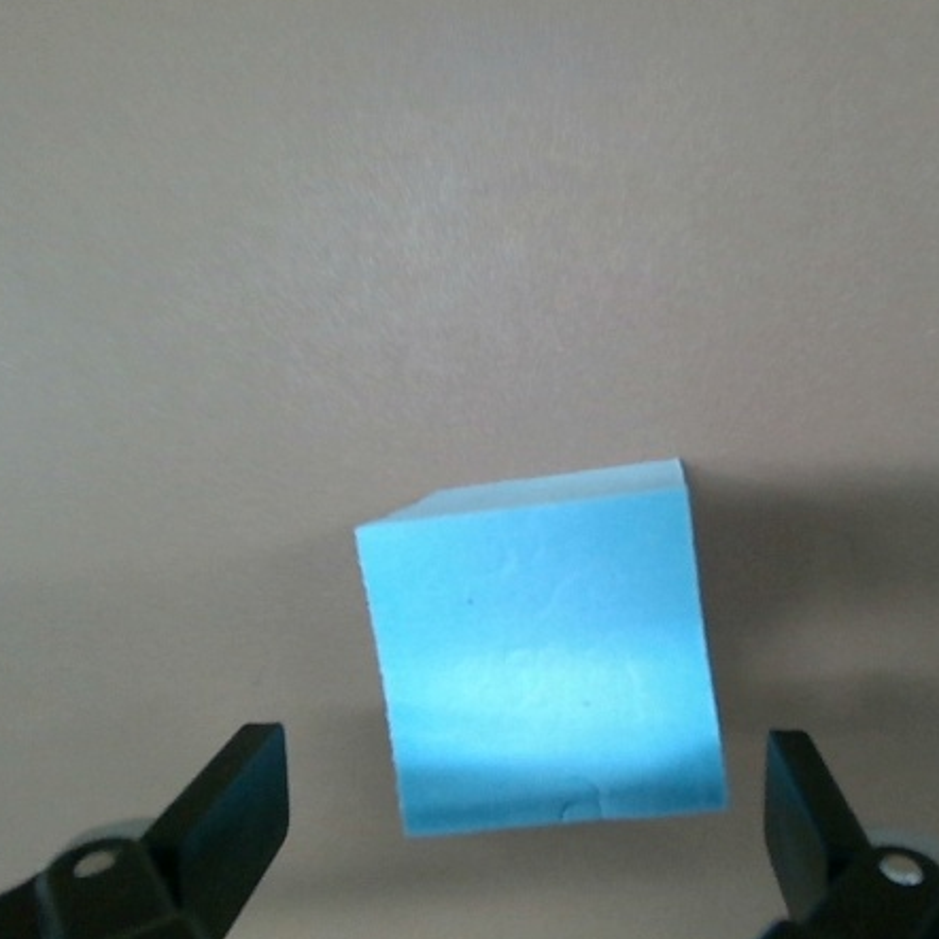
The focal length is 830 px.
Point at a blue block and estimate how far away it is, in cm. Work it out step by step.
Position in the image: (536, 602)
Edge pixels: (383, 676), (701, 633)
Span in pixels = sqrt((701 - 383)^2 + (676 - 633)^2) = 321 px
Physical span: about 5.4 cm
Depth = focal length * physical span / span in pixels = 830 * 5.4 / 321 = 14.0 cm
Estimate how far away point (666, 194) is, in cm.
19.8
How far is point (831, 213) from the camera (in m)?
0.20
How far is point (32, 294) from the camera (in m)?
0.22
